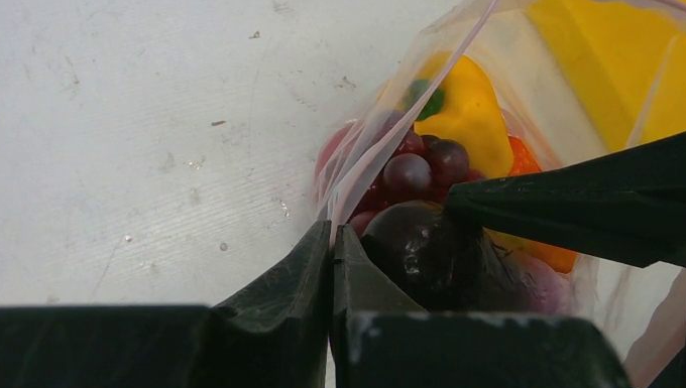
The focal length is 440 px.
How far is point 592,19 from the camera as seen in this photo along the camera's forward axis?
0.399m

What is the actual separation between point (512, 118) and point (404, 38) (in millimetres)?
136

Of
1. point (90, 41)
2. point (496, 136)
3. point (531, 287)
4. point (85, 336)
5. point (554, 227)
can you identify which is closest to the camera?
point (85, 336)

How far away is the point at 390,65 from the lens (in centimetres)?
42.7

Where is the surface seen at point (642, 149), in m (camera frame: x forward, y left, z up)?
(0.103, -0.072, 0.011)

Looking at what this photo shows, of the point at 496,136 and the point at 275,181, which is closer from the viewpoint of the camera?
the point at 496,136

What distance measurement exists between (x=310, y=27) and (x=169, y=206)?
8.32 inches

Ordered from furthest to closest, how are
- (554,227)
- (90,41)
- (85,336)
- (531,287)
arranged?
(90,41) → (531,287) → (554,227) → (85,336)

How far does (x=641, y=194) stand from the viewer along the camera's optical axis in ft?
0.315

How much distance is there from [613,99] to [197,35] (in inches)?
15.91

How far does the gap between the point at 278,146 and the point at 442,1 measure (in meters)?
0.232

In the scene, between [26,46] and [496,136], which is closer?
[496,136]

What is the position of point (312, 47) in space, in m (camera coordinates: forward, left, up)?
(0.416, 0.029, 0.140)

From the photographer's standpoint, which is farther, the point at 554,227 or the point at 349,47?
the point at 349,47

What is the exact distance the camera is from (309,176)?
398mm

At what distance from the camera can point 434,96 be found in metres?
0.230

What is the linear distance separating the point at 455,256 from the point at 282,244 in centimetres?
26.7

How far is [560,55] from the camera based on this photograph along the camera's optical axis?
1.460 feet

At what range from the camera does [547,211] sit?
120mm

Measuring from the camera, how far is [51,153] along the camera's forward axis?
1.192ft

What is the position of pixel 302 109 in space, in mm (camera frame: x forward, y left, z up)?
(406, 38, 79)

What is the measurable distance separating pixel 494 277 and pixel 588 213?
0.041 meters

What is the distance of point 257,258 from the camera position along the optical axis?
1.248 feet
